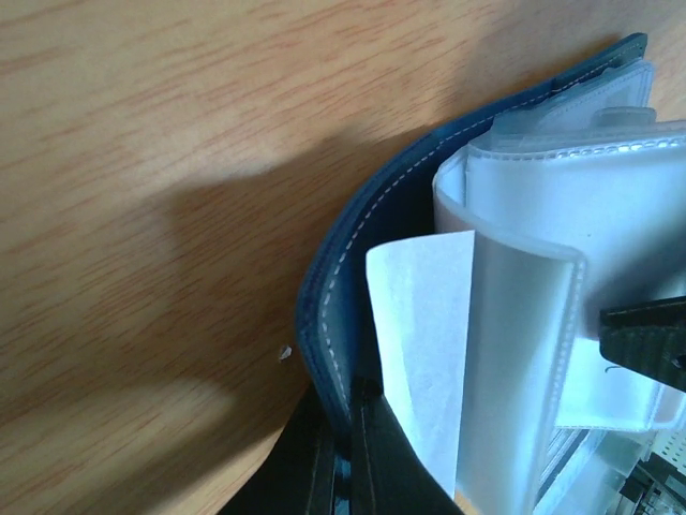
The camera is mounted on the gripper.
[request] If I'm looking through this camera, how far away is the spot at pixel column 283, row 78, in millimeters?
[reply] 65
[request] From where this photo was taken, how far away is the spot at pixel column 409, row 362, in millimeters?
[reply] 79
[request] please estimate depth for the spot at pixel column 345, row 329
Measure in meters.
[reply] 0.073
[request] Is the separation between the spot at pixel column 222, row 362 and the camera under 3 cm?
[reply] no
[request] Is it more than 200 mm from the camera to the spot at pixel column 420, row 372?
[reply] no
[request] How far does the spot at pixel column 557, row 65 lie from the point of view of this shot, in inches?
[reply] 4.6
